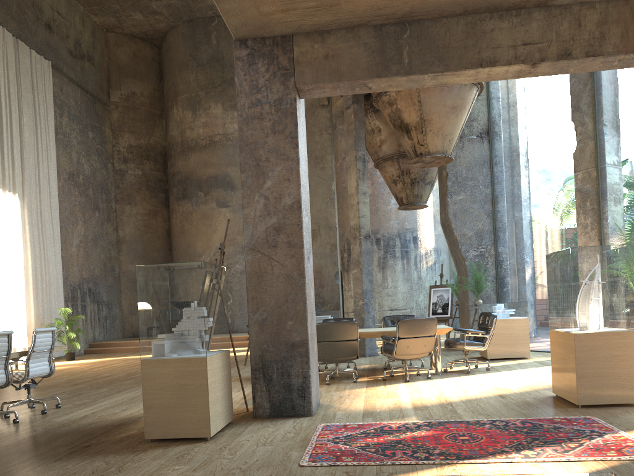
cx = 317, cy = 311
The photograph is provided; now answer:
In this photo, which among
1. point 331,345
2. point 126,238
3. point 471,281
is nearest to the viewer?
point 331,345

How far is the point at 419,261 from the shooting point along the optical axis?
62.1 ft

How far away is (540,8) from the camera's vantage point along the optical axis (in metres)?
5.20

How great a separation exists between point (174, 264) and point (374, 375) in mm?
31818

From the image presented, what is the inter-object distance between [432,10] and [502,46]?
2.49ft

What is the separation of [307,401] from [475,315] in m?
6.47

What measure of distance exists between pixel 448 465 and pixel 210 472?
1614 mm

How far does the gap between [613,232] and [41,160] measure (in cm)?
2347

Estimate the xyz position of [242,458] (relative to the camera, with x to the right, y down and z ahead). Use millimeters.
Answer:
(-558, 1096, 4068)

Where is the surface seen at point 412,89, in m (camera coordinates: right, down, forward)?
(1.62, -3.78, 9.28)

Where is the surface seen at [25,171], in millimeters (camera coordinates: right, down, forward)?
(-7731, -3719, 14441)

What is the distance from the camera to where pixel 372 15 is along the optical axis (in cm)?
519

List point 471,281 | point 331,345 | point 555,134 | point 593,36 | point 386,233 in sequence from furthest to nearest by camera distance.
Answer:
point 386,233 → point 555,134 → point 471,281 → point 331,345 → point 593,36

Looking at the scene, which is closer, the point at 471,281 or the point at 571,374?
the point at 571,374

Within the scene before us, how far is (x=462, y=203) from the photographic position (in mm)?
11602

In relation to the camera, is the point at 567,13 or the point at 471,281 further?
the point at 471,281

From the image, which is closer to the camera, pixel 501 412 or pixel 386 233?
pixel 501 412

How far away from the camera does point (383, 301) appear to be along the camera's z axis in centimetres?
1872

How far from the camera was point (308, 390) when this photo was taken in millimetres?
5501

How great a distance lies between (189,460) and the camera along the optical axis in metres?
4.08

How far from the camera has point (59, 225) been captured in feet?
52.6

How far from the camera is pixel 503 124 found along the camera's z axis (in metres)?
44.7

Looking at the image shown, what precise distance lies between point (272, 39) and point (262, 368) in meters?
3.32
